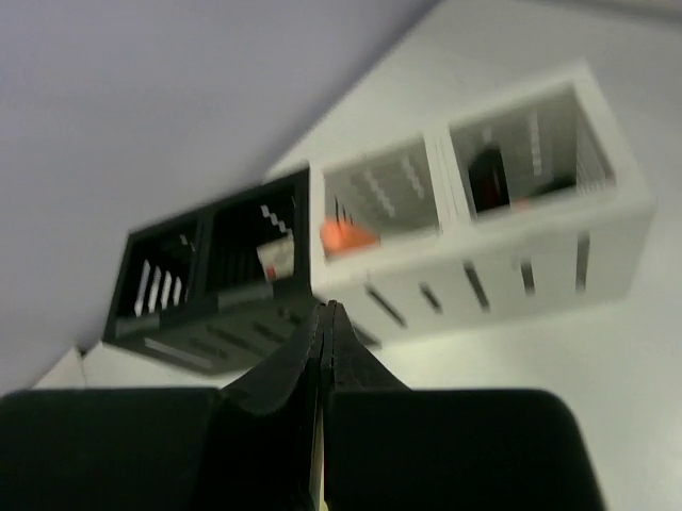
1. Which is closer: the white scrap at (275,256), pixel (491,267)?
pixel (491,267)
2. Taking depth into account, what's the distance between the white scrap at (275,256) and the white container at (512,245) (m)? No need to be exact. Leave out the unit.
0.20
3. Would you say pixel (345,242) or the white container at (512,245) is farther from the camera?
pixel (345,242)
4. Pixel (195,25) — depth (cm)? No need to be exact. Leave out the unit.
42
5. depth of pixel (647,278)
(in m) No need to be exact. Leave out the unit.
0.30
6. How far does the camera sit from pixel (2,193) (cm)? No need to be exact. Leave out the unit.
41
